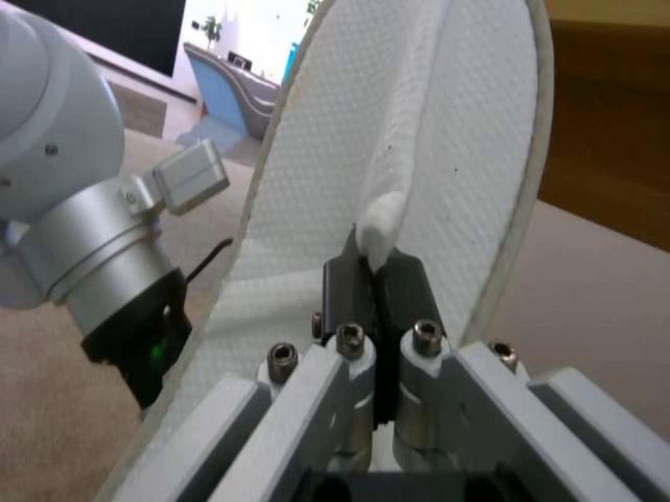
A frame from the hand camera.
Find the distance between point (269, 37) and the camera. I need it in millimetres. Estimated at 4352 mm.
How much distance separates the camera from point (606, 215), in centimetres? Roughly 61.6 cm from the viewpoint.
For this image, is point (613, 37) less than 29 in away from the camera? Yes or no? Yes
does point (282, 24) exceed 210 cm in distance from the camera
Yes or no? Yes
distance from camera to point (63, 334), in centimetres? About 66.9 cm.
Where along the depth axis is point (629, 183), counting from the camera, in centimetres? Around 59.4 cm.
